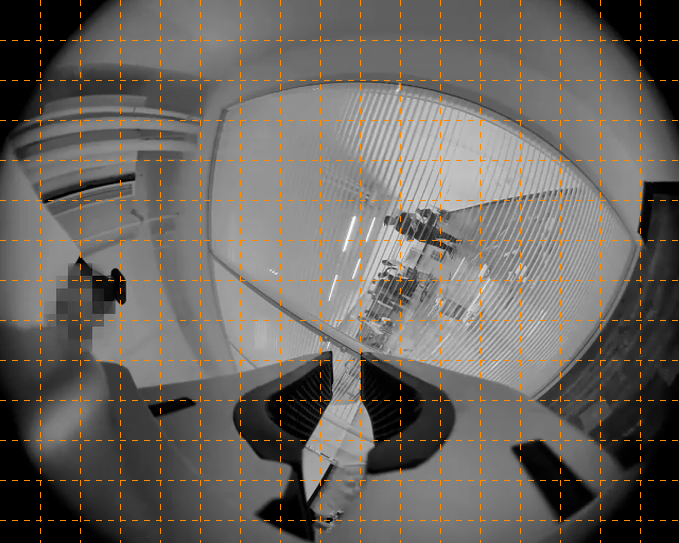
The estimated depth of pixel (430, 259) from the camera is 16.8 in.
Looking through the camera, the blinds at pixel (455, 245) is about 15.1 in away.
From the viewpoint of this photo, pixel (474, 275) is 14.8 in away.
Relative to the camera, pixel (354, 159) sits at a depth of 16.8 in.
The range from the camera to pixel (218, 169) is 28.1 in.
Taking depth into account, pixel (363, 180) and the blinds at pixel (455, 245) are 12.8 in apart.
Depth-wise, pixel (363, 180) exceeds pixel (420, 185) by 2.5 in.
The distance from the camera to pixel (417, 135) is 13.0 in.
